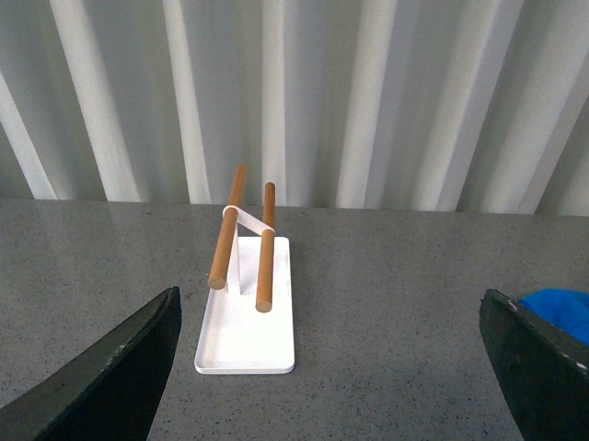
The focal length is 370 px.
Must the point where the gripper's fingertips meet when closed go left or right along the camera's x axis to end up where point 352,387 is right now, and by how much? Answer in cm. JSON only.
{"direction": "right", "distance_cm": 5.1}

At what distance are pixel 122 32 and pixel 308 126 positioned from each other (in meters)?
0.323

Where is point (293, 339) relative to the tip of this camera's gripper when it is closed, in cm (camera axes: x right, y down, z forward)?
(-1.0, 11.0, 32.2)

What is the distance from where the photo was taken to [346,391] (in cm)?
37.1

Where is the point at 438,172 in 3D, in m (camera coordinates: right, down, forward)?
(0.264, -0.098, 0.669)

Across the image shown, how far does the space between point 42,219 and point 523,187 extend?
2.869 feet

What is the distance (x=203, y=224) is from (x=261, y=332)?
274 millimetres

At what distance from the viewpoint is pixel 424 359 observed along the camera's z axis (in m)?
0.410

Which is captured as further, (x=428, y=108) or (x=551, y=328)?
(x=428, y=108)

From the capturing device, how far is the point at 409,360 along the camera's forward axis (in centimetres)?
40.9

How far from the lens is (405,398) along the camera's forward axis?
36.9cm

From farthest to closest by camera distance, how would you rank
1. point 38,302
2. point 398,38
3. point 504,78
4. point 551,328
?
point 504,78
point 398,38
point 38,302
point 551,328

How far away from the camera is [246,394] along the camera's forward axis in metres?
0.364

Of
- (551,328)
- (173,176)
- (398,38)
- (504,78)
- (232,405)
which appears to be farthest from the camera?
(173,176)

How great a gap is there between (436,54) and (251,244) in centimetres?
42.3

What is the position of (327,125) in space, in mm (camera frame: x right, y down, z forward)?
(59, -177, 649)

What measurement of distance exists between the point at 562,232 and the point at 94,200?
2.966ft

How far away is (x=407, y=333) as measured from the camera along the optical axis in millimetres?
444

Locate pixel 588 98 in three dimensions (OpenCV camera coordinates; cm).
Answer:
(49.8, -21.5, 61.6)

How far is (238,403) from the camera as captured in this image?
1.167 ft

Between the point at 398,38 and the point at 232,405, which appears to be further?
the point at 398,38

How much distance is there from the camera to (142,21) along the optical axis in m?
0.552

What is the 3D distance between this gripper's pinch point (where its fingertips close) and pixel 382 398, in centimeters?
31.7

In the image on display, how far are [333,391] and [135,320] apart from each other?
1.090ft

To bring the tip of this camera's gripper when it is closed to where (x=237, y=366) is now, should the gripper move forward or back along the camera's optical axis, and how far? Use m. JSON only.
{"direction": "forward", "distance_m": 0.288}

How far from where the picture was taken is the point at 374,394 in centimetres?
37.0

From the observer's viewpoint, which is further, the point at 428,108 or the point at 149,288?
the point at 428,108
